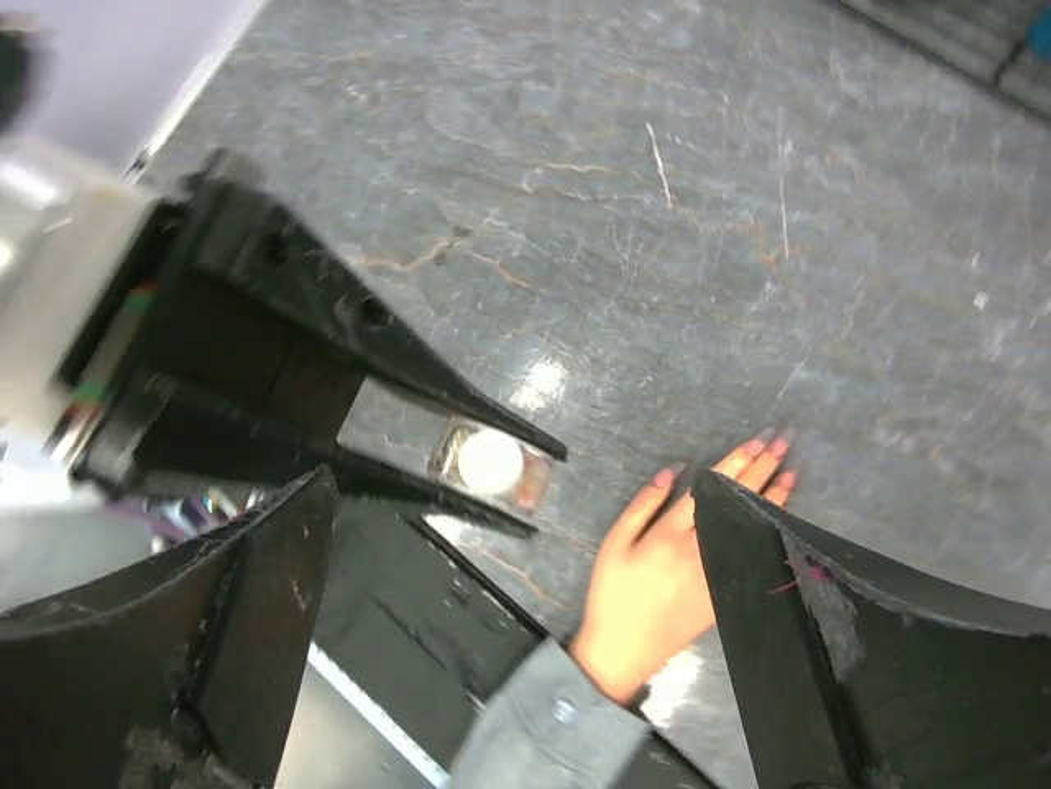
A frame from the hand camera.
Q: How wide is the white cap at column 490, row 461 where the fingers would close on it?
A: 1.9 cm
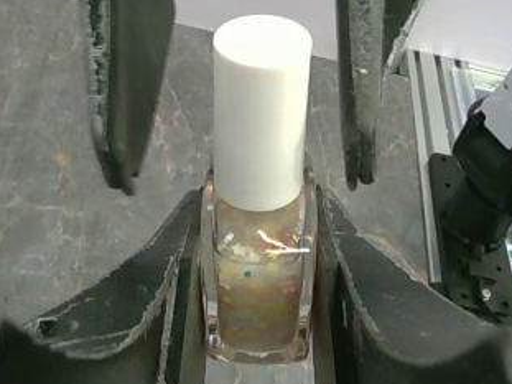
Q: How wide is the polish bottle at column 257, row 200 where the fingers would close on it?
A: 2.0 cm
